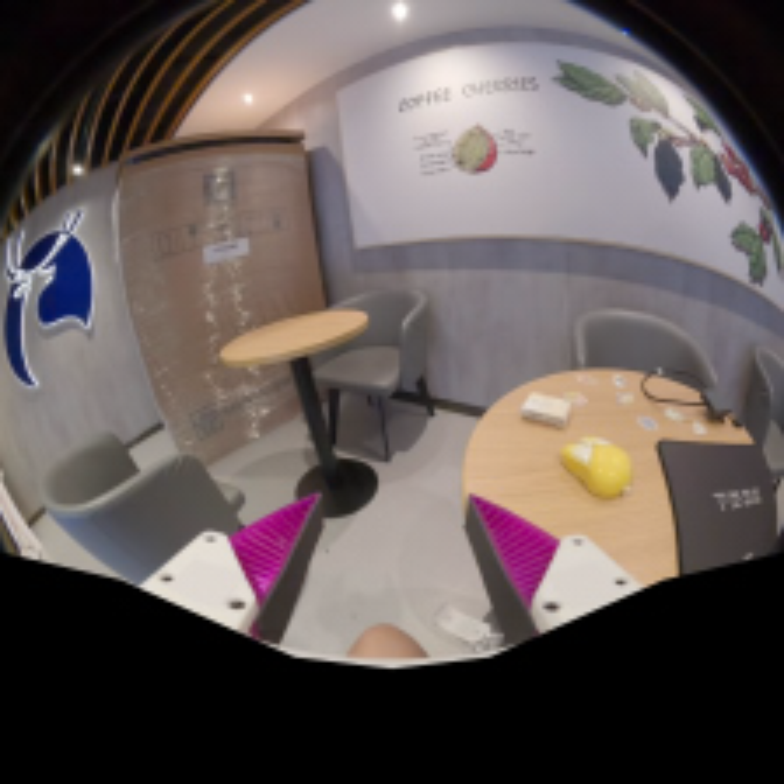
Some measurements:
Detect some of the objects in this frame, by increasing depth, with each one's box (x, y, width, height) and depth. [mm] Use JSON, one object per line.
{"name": "yellow pear-shaped object", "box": [560, 438, 74, 62], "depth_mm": 247}
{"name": "round wooden table", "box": [462, 371, 290, 213], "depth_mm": 330}
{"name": "small white box", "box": [522, 392, 48, 35], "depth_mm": 371}
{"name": "gray chair", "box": [574, 308, 144, 80], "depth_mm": 938}
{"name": "large cardboard box", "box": [116, 133, 210, 329], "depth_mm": 1267}
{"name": "round wooden table", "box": [220, 312, 158, 206], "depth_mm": 1420}
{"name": "gray chair", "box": [315, 290, 119, 168], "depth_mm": 1653}

